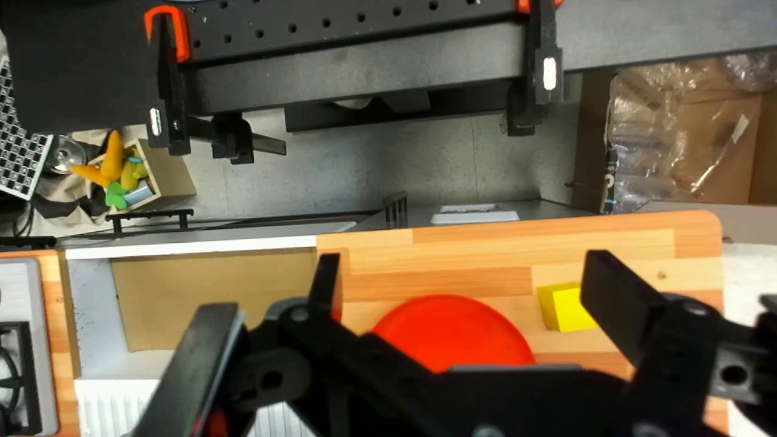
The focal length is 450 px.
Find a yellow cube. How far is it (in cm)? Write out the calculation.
Location: (567, 317)
Opposite edges: (564, 283), (570, 331)
Apparent span = sqrt((570 - 564)^2 + (331 - 283)^2) = 48 px
Actual span: about 4.6 cm
Distance = focal length * actual span / apparent span = 450 * 4.6 / 48 = 43.1 cm
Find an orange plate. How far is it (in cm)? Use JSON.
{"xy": [446, 329], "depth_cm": 46.9}
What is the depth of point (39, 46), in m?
0.380
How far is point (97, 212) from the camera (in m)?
1.146
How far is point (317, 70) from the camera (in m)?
0.356
